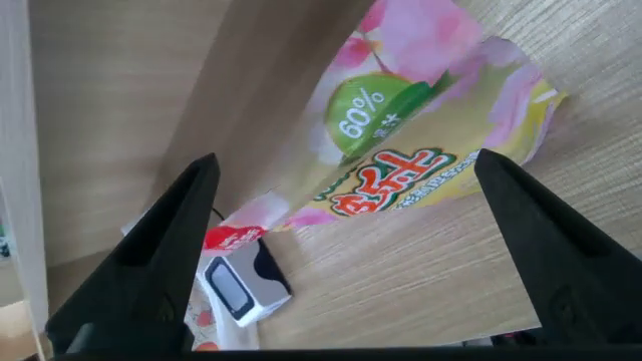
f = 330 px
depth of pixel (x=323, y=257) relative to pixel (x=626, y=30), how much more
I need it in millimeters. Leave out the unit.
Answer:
191
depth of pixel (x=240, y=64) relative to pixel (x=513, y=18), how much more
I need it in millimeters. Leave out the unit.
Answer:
208
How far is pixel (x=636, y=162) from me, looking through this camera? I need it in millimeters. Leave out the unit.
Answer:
196
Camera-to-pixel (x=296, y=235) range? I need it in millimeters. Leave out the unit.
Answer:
410
